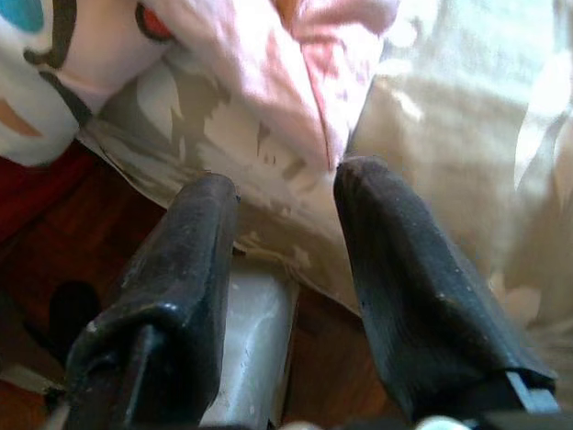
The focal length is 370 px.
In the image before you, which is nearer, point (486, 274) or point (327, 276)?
point (486, 274)

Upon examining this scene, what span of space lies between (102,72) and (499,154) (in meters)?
0.198

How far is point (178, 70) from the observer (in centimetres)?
19.3

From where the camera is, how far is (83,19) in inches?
6.82

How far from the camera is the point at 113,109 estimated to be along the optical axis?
0.215m

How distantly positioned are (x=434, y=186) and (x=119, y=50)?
0.555ft

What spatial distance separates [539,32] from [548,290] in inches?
5.05

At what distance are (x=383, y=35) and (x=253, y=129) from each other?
8.0 centimetres

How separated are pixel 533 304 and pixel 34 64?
0.922ft

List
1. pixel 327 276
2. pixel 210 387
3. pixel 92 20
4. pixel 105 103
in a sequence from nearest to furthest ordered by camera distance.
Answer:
pixel 210 387 < pixel 92 20 < pixel 105 103 < pixel 327 276

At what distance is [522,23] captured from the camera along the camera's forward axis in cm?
18.6

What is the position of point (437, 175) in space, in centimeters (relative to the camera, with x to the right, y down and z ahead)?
(7.5, -2.0, 18.5)

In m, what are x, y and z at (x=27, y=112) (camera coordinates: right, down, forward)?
(-0.145, -0.057, 0.203)

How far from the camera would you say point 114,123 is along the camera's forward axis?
0.226 metres

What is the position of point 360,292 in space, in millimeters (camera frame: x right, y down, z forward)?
(17, 18, 87)

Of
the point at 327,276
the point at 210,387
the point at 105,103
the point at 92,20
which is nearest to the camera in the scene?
the point at 210,387

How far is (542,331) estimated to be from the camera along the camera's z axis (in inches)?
7.58

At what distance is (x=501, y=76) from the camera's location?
181 mm

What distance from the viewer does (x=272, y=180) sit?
212 millimetres

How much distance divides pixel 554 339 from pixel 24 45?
0.308 metres

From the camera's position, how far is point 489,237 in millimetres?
185

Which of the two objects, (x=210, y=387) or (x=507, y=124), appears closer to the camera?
(x=210, y=387)

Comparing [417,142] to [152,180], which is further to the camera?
[152,180]
